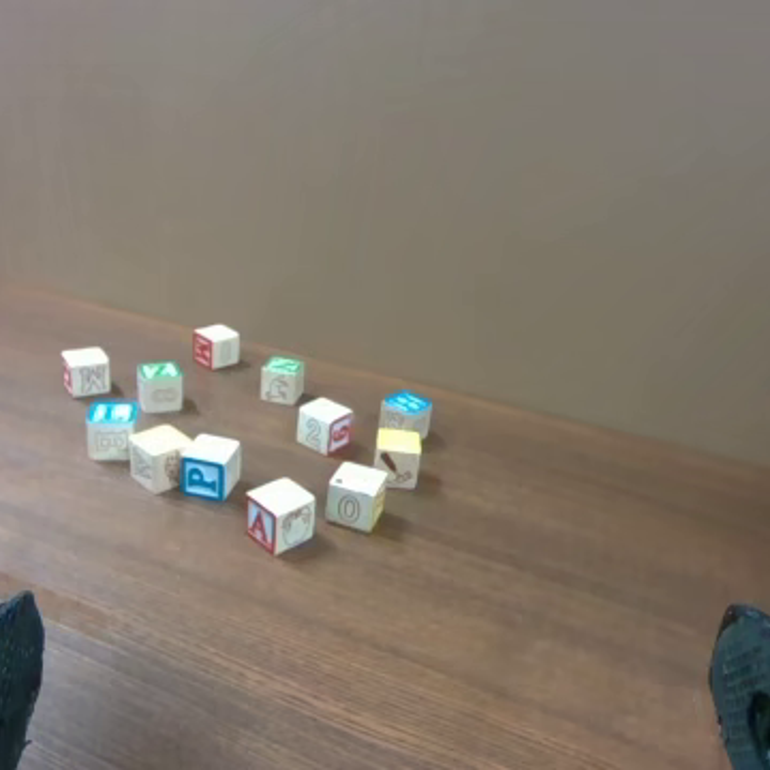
(1) Sweeping your eyes right to left across the picture, which one do you see second, the blue-edged cube seen at (210, 458) or the cream cube seen at (353, 510)?
A. the blue-edged cube
B. the cream cube
Solution: A
(2) To swap the cream cube seen at (353, 510) and the blue-edged cube seen at (210, 458), which way should someone at the camera slide the cream cube seen at (353, 510), left or right?
A. right
B. left
Solution: B
